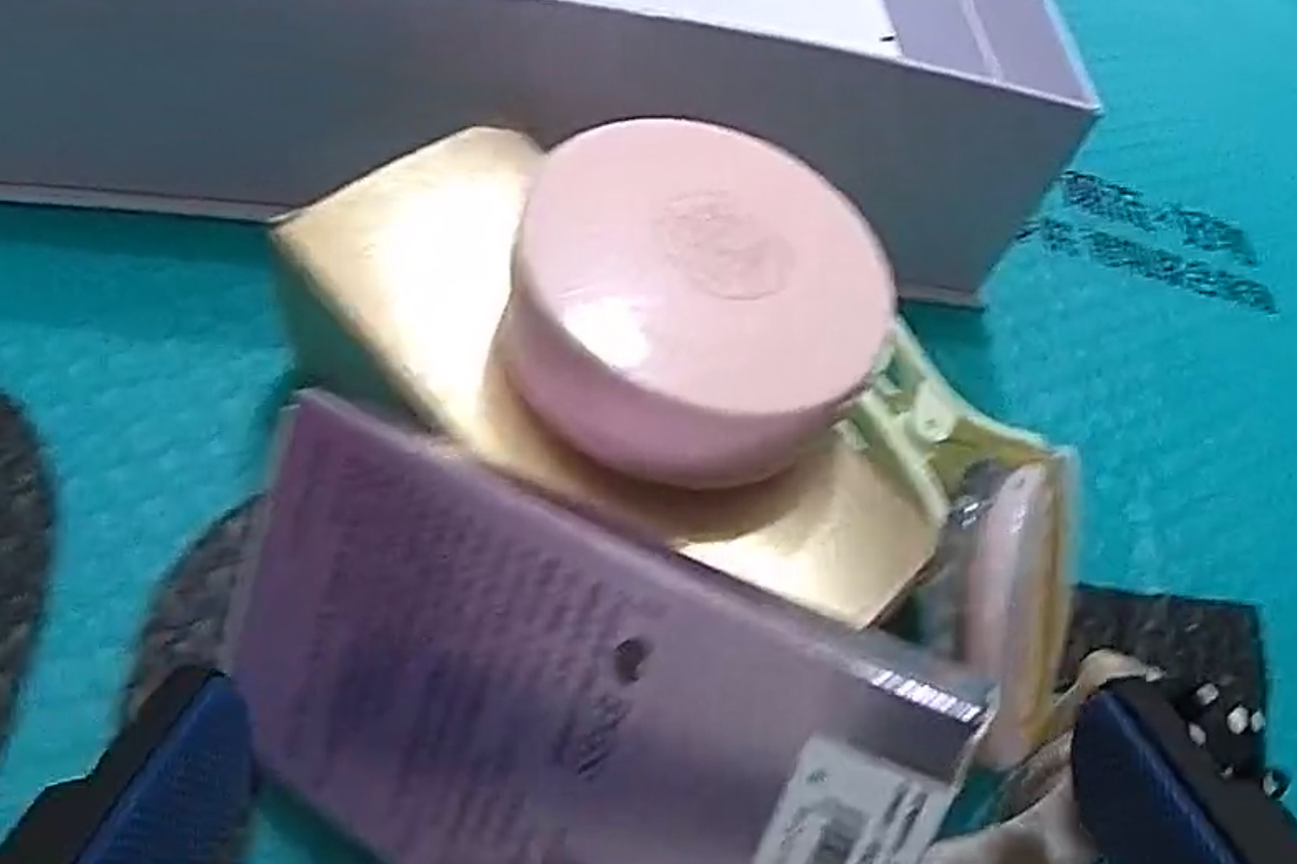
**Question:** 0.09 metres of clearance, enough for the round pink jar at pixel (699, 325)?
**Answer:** yes

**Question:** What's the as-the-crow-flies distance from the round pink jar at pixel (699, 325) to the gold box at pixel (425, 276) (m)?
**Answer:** Straight line: 0.045 metres.

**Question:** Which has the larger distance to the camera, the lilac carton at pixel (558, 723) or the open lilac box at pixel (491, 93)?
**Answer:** That's the open lilac box.

